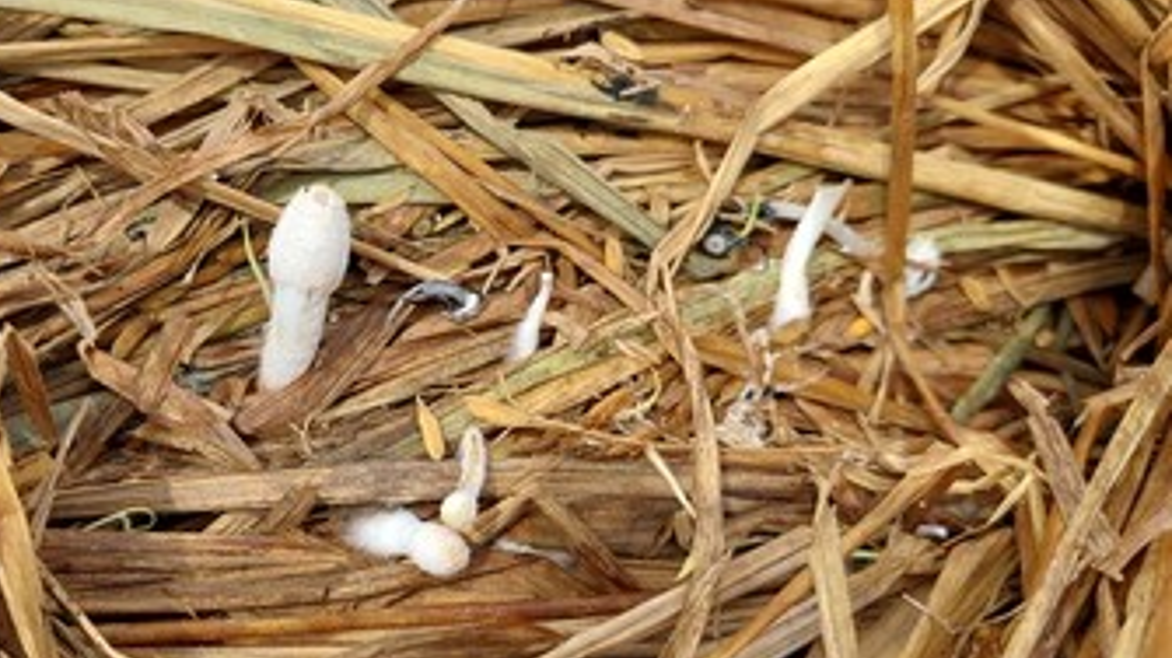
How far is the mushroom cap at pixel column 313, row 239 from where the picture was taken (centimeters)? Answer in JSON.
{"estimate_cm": 40.8}
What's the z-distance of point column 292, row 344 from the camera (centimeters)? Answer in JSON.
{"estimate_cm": 42.4}
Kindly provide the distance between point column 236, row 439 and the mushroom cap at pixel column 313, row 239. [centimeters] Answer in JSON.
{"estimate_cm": 3.6}
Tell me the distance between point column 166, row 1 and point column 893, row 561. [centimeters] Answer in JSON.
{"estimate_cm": 13.7}
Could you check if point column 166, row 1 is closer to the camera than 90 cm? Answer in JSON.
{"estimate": true}
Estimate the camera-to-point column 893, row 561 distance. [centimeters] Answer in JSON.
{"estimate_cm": 41.8}
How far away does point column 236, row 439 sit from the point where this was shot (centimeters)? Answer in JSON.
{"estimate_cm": 42.5}
